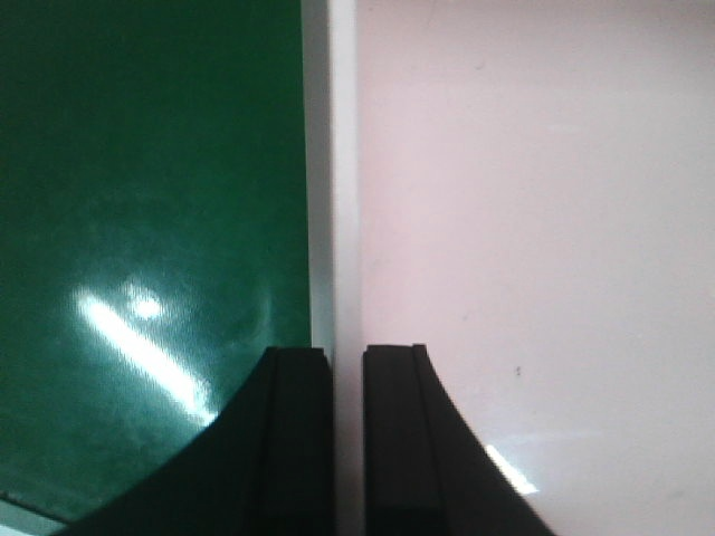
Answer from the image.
- Tell me the distance between the camera and the point at (239, 369).
- 315 millimeters.
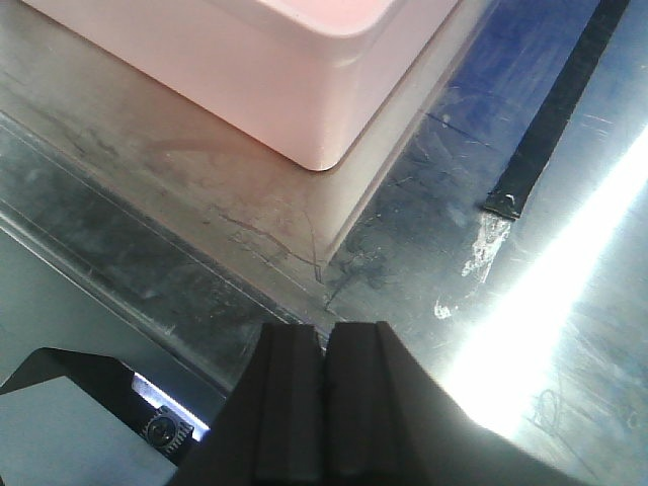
- Tell me the distance between the camera and the point at (613, 291).
- 224 millimeters.
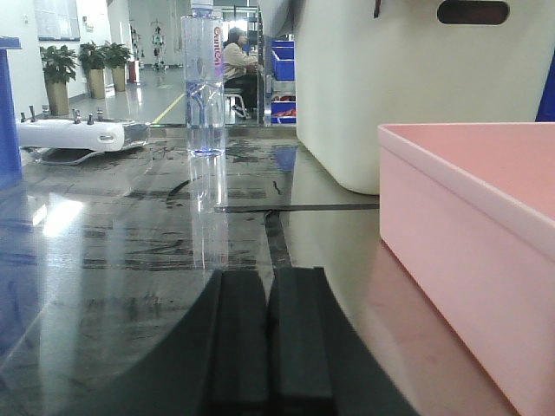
- Tell me the distance between the camera and the point at (494, 150).
- 386 millimeters.
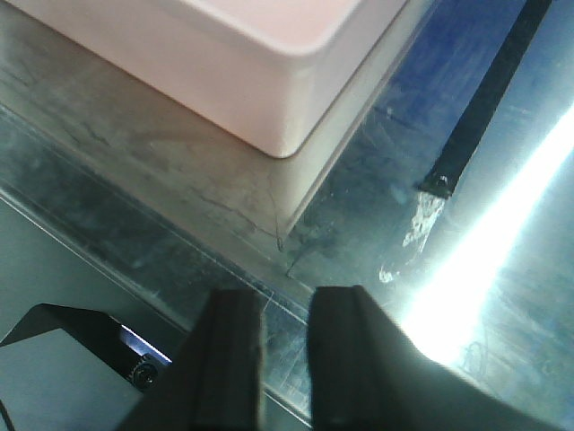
- Tell me the distance between the camera and the point at (456, 303).
- 219 millimeters.
